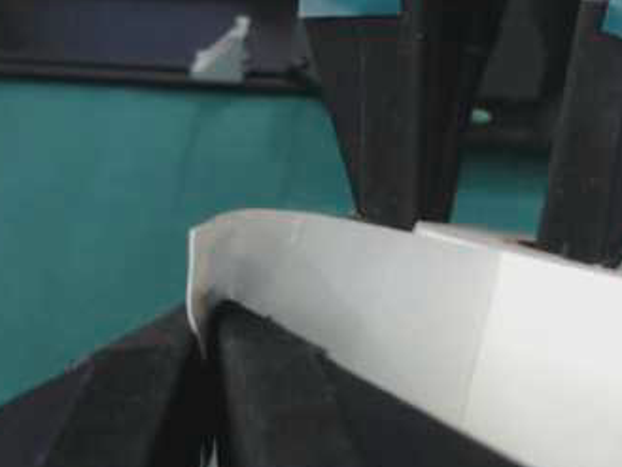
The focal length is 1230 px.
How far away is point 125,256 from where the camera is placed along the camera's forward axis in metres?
0.493

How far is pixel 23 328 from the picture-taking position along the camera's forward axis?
18.08 inches

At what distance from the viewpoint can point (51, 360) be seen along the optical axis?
17.55 inches

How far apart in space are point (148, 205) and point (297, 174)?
0.067m

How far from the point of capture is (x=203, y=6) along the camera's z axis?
0.643 meters

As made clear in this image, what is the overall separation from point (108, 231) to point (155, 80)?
0.107 m

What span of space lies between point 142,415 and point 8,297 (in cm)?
38.8

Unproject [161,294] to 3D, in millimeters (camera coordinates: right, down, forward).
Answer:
(-58, 24, 476)

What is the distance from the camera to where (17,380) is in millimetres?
437

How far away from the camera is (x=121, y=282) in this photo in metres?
0.481

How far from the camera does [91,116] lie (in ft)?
1.871

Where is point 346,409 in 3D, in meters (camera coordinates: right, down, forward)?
(0.003, 0.014, 0.101)

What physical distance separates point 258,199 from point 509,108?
123mm

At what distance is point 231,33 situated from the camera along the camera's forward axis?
57.8 cm

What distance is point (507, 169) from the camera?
0.547m

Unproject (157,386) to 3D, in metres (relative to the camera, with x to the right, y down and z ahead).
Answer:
(-0.014, 0.014, 0.108)
